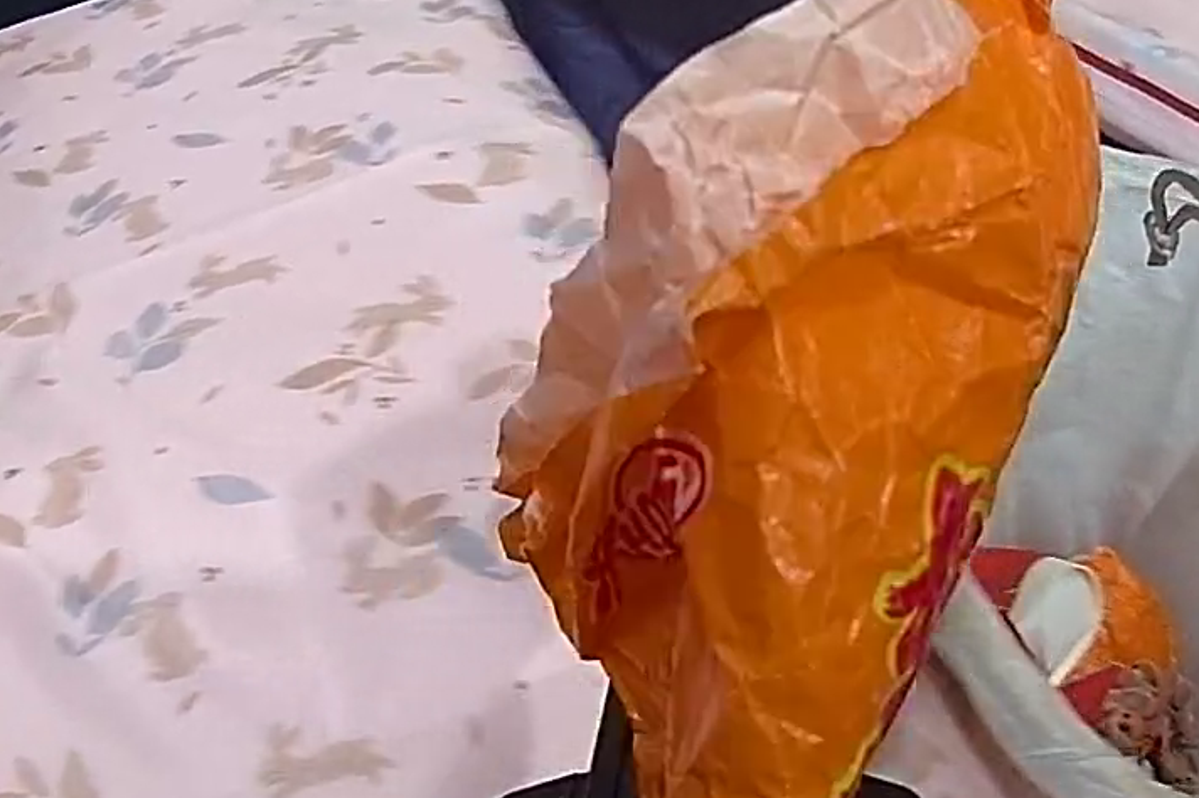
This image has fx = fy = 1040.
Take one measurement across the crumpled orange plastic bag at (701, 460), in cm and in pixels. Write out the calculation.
Real size ≈ 4.0 cm
Opposite edges: (526, 386), (964, 571)
Size in pixels = √((964 - 526)² + (571 - 386)²) = 475 px
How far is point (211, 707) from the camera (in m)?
0.202
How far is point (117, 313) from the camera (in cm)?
26.9
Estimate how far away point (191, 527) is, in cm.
22.9
